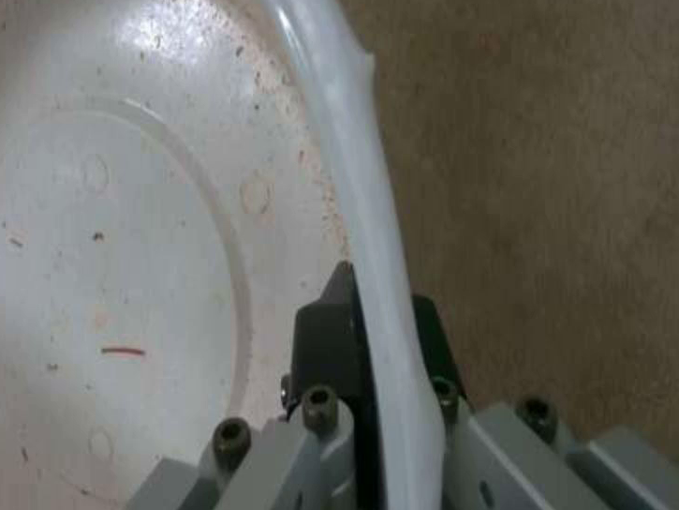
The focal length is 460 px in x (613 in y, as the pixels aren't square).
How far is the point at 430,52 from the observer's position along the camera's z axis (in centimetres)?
67.6

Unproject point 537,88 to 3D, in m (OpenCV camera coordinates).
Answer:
(0.269, -0.169, 0.636)

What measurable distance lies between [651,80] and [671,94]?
0.087ft

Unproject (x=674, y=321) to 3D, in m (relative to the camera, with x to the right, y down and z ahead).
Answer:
(0.435, 0.064, 0.614)

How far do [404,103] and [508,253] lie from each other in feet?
0.74

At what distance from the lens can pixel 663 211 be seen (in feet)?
1.98

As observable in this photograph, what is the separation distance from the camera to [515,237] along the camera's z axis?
677 millimetres

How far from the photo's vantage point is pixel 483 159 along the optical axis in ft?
2.22

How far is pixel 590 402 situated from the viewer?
2.199 feet

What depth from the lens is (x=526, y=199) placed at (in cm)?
66.3

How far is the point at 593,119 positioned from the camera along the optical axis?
0.62 metres

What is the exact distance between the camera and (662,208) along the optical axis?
1.978ft

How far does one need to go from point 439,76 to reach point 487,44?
0.233 ft

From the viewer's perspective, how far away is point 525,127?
64.9cm

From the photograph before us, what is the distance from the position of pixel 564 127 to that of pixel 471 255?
7.12 inches

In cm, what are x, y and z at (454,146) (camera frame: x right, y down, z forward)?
(17.0, -11.9, 68.7)

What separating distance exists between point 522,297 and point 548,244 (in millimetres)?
69
